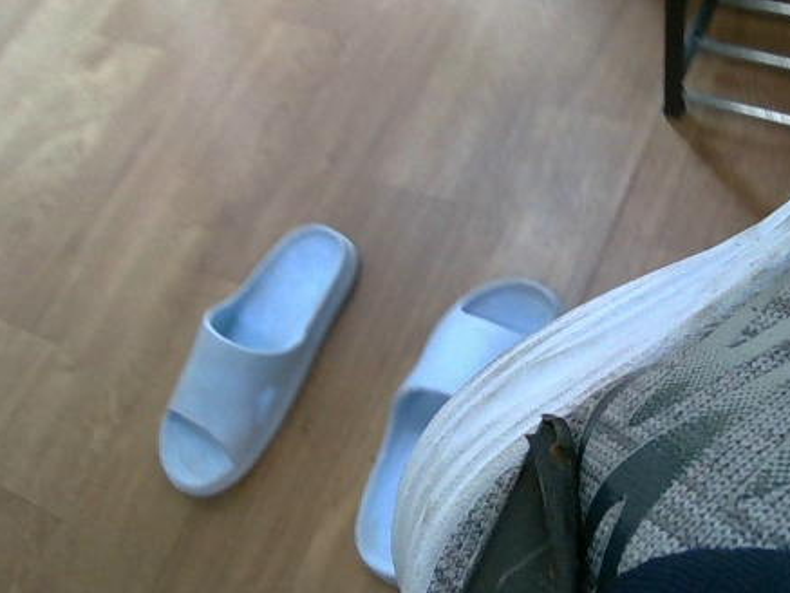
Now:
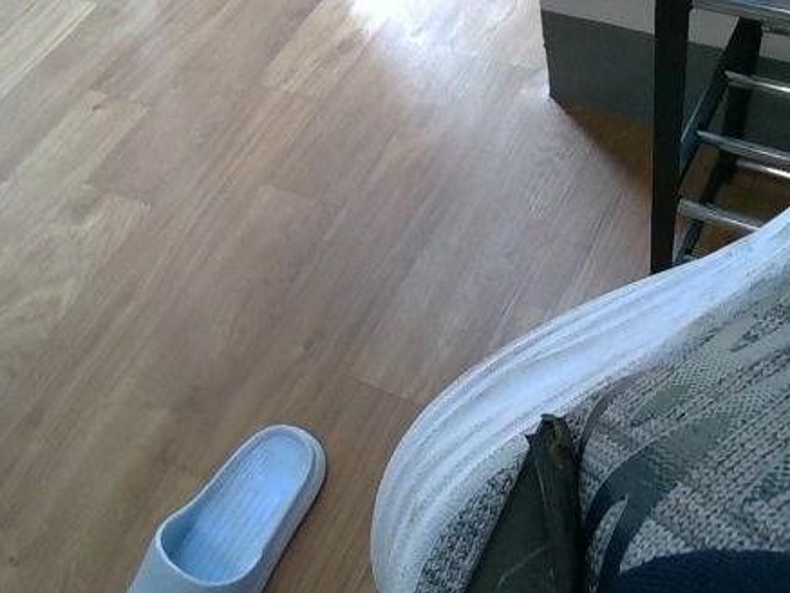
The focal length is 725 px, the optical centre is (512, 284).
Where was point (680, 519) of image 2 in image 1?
on the gripper
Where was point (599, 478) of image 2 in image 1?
on the gripper
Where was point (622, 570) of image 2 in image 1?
on the gripper
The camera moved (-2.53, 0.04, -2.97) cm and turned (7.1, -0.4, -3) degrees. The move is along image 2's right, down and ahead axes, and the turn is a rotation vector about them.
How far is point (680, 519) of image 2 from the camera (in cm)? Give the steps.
In image 1: it moves with the camera, so can't triangulate
Estimated depth ≈ 6.9 cm
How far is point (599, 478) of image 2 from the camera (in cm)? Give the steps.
In image 1: it moves with the camera, so can't triangulate
Estimated depth ≈ 7.9 cm
